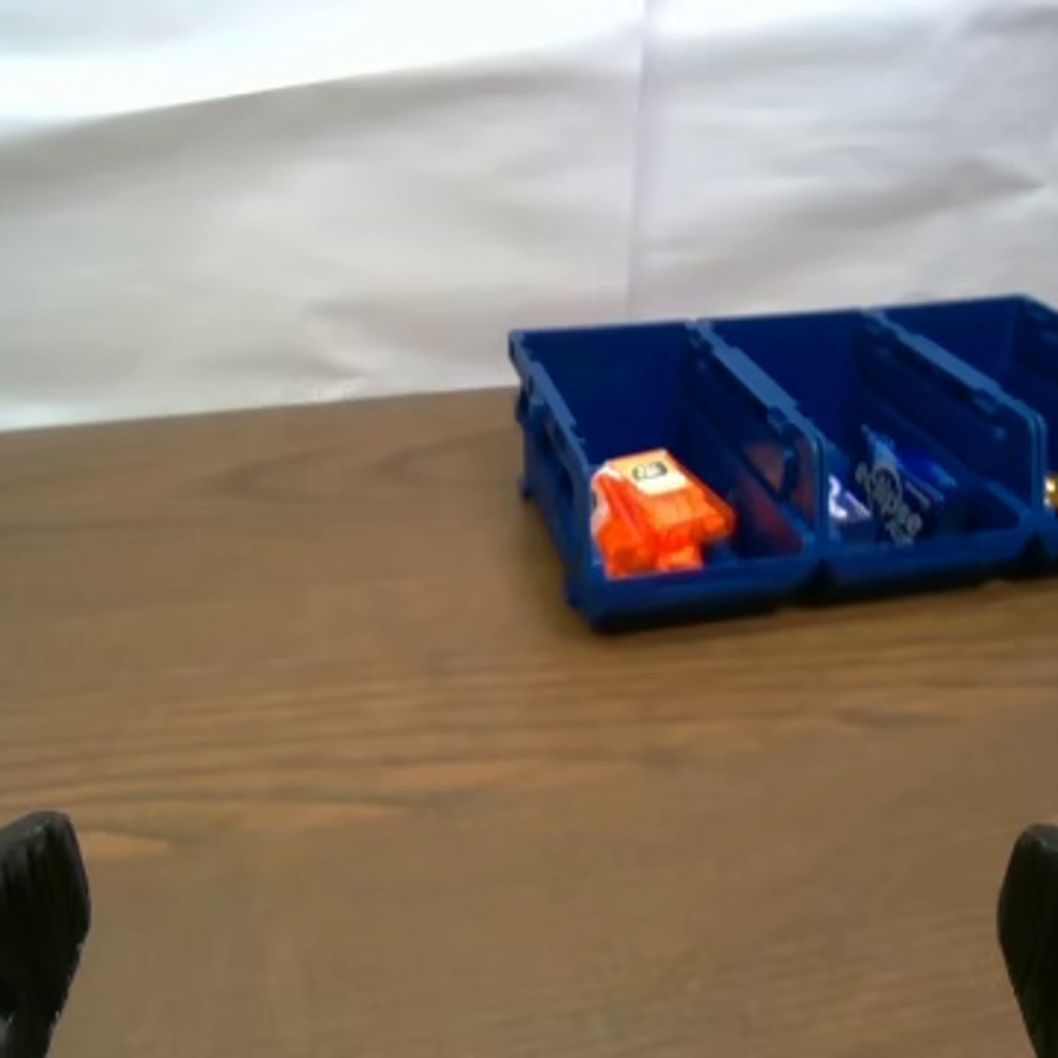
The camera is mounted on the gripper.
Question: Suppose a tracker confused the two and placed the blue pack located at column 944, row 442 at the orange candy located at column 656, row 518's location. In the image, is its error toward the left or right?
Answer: left

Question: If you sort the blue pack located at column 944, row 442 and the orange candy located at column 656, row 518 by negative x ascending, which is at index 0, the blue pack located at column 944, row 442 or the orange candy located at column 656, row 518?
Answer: the blue pack

